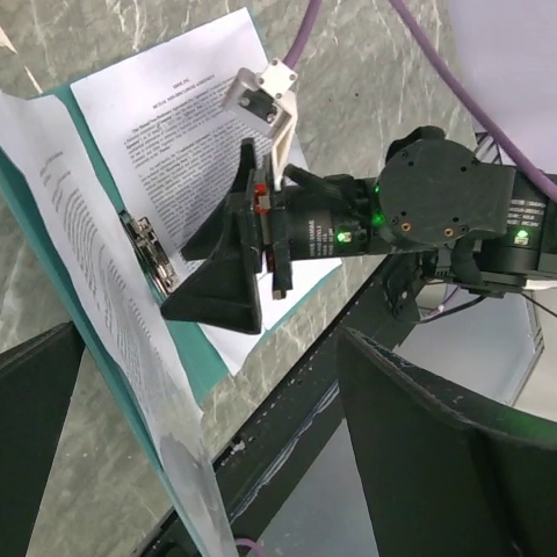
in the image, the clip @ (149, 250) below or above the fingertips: Above.
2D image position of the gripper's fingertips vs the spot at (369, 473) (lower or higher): Higher.
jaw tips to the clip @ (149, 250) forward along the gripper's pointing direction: 19.3cm.
